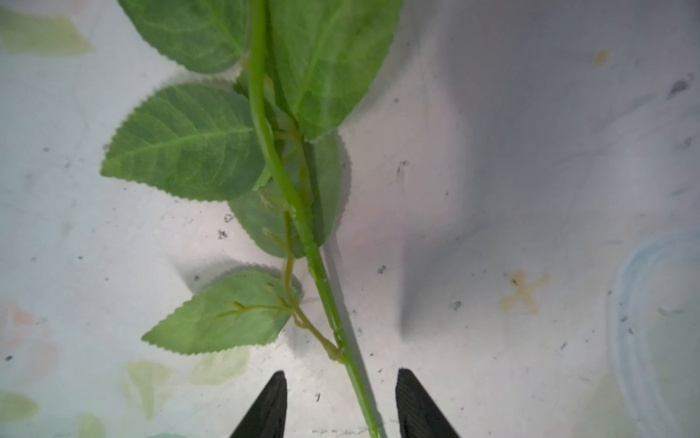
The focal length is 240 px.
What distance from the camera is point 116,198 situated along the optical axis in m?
0.086

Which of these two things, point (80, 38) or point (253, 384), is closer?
point (80, 38)

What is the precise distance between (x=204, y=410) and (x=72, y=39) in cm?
13.9

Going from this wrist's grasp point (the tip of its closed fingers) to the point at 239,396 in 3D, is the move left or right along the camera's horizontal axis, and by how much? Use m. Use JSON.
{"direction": "left", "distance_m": 0.048}

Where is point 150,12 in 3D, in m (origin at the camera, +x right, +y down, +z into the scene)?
(-0.052, -0.057, 0.067)

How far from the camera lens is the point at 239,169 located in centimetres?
8.2

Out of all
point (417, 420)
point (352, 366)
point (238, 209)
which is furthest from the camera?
point (352, 366)

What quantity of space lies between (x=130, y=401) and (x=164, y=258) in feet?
0.235

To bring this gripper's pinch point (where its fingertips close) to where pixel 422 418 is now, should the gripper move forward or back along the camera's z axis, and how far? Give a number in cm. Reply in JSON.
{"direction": "back", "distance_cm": 2.8}

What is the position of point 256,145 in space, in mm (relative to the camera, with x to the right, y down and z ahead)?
(-28, -27, 79)

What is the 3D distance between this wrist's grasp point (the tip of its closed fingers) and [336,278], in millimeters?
34

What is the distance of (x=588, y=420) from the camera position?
0.136m

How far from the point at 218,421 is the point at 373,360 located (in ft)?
0.263

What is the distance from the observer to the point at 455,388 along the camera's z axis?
12.2 centimetres

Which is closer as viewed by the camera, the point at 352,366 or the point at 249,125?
the point at 249,125

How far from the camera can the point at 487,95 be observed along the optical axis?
0.085 m

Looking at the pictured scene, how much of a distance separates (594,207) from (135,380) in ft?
0.679

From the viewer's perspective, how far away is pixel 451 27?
78mm

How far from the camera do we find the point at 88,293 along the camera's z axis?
0.312 ft

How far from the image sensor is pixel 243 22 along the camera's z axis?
66 millimetres

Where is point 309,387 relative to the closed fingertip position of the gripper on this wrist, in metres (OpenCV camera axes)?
(-0.015, 0.017, 0.020)

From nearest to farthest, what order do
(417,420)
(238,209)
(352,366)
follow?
(417,420), (238,209), (352,366)

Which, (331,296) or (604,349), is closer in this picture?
(331,296)

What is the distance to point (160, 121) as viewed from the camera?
0.078m

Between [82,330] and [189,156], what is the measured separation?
0.277ft

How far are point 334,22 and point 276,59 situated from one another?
19 millimetres

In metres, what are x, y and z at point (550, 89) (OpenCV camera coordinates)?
(0.073, -0.047, 0.085)
